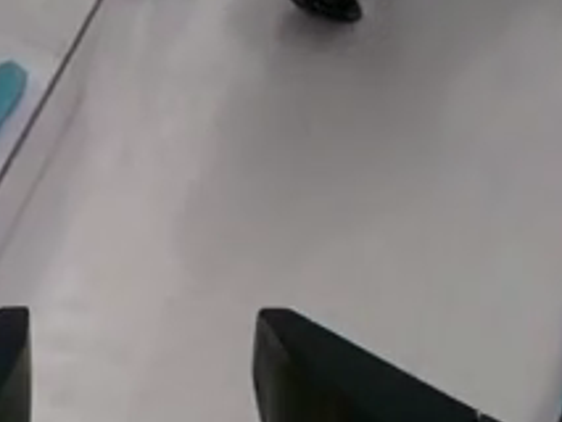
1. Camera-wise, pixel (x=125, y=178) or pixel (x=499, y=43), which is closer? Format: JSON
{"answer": "pixel (x=125, y=178)"}
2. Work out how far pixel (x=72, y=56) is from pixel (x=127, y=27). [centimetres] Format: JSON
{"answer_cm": 4.3}
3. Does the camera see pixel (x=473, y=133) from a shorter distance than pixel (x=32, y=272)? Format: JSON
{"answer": false}
